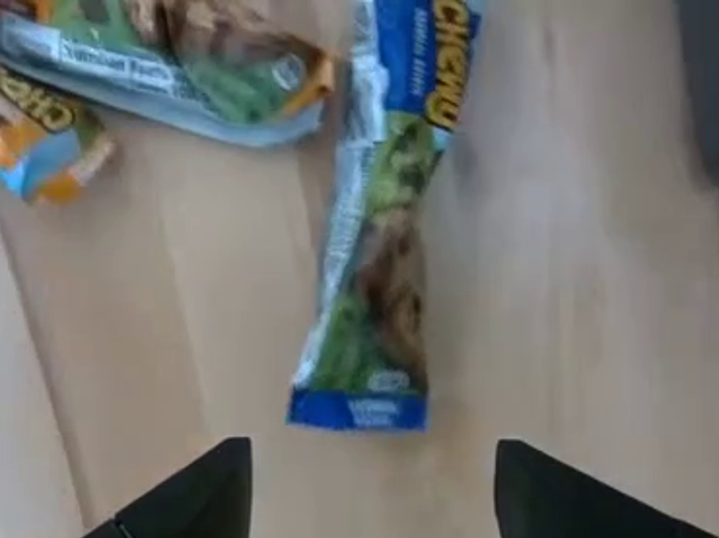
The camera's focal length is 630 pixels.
[request] How much more forward travel do the fingers need to be level with the blue-ended bar at (370, 274)?
[reply] 6.7 centimeters
[request] Vertically, in the gripper's view, how far is the blue-ended bar at (370, 274) from the jaws' center line?
[reply] up: 1.9 centimeters
